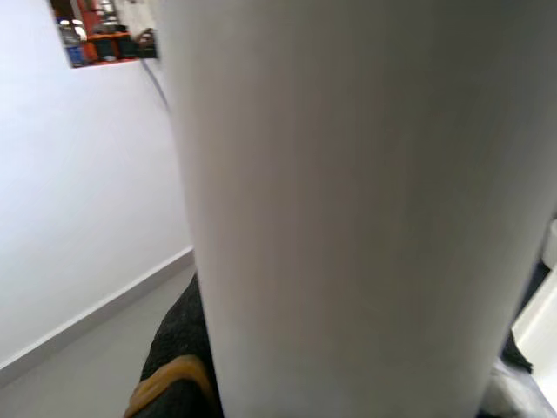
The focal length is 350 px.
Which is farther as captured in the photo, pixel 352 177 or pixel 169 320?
pixel 169 320

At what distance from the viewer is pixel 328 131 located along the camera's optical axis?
44mm

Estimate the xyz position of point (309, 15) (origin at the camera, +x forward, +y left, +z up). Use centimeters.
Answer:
(4.0, -0.3, 2.1)

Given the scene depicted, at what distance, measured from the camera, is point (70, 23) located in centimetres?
95.1

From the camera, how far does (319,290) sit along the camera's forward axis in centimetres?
5.0

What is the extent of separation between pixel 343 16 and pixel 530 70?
0.037 meters

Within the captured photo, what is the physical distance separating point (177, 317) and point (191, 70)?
0.046 metres

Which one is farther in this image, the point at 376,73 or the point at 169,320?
the point at 169,320

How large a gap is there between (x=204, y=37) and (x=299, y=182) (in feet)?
0.107

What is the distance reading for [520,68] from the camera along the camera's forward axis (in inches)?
2.21

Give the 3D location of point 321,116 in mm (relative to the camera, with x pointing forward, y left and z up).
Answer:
(42, -5, 11)

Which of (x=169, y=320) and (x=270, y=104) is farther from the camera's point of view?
(x=169, y=320)

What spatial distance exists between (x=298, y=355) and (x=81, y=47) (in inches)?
46.80

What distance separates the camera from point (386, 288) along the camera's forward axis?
0.160 feet

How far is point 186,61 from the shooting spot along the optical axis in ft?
0.204

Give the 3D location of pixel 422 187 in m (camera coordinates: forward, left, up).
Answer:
(0.045, -0.018, 0.002)

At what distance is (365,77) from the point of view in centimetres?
4.2

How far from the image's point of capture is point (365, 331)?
0.167 ft

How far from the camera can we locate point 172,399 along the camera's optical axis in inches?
2.34

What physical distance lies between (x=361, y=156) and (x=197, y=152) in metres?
0.022
